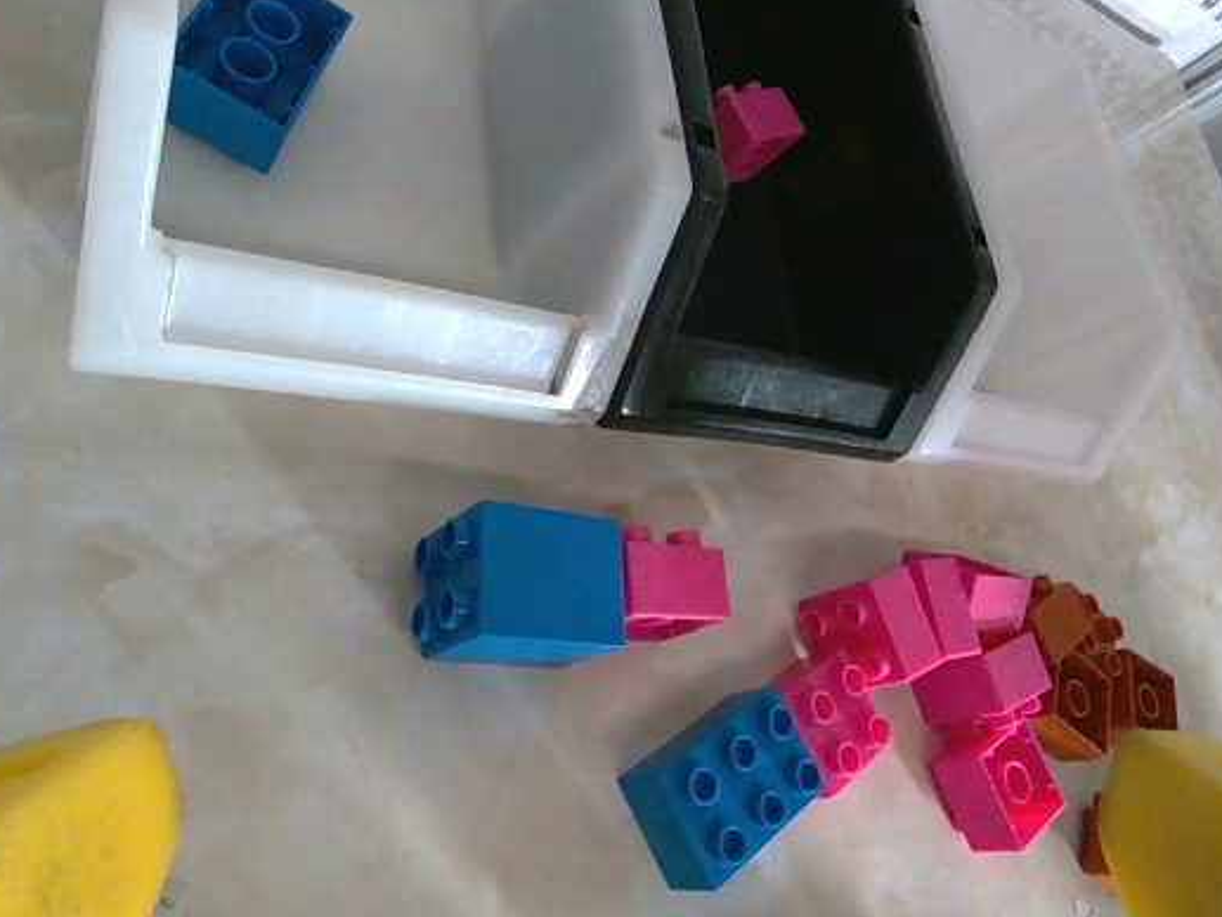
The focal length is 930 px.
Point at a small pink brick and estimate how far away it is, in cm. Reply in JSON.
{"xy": [996, 788], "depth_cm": 29.5}
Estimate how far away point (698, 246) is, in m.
0.226
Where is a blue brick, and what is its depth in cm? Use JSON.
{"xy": [523, 580], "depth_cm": 21.1}
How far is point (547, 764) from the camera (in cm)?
23.2
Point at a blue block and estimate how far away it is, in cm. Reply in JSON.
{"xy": [256, 43], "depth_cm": 22.7}
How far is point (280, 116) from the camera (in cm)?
23.2
